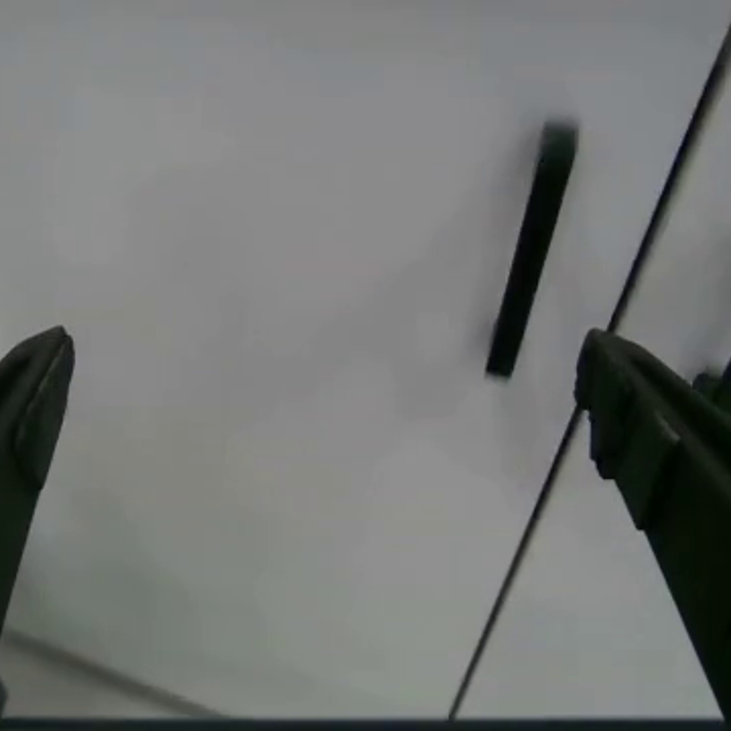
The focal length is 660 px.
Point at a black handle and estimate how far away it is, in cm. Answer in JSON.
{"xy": [555, 163], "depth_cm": 22.8}
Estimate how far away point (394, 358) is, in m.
0.33
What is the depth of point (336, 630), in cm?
49.5
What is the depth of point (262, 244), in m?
0.31
